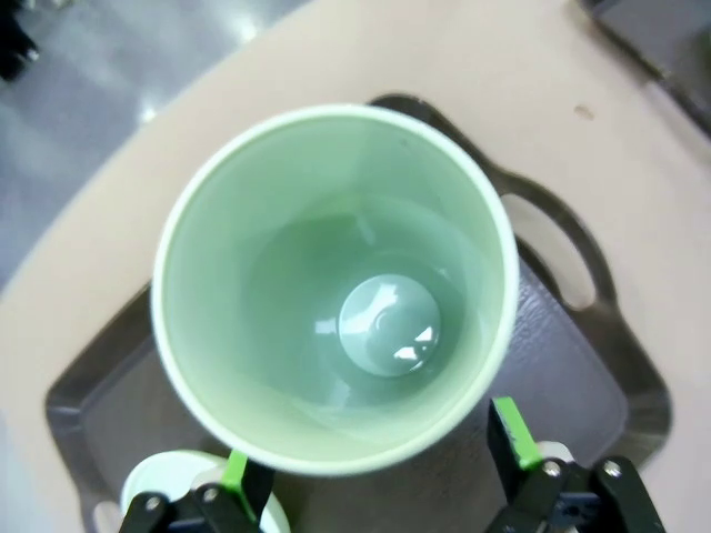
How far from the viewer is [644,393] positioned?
0.221m

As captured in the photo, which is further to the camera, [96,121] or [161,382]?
[96,121]

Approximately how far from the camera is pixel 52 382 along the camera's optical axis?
25.7cm

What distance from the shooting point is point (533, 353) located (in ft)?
0.776

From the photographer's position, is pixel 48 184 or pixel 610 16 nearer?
pixel 610 16

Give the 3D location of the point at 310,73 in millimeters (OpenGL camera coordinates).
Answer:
(-30, 158, -289)

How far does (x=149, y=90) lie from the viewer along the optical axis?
1333 millimetres

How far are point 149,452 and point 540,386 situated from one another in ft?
0.885

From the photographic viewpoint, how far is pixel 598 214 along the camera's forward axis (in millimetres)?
252

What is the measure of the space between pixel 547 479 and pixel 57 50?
2461 millimetres

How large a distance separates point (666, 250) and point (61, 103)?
2.079 metres

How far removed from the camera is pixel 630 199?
0.826 ft

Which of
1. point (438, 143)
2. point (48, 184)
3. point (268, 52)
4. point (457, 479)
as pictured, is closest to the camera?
point (438, 143)

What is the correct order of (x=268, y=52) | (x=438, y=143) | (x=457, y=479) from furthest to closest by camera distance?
(x=268, y=52), (x=457, y=479), (x=438, y=143)

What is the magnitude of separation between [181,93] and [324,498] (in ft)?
1.077

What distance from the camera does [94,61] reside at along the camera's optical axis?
1.417m

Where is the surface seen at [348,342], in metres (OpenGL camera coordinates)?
(0.000, -0.033, -0.198)

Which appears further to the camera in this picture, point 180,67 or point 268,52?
point 180,67

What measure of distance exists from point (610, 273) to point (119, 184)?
37.9cm

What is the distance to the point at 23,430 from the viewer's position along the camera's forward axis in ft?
0.830

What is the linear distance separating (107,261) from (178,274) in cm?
23.1

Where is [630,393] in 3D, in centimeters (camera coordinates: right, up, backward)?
(19.4, -8.2, -22.2)

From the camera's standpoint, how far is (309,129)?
0.094 meters
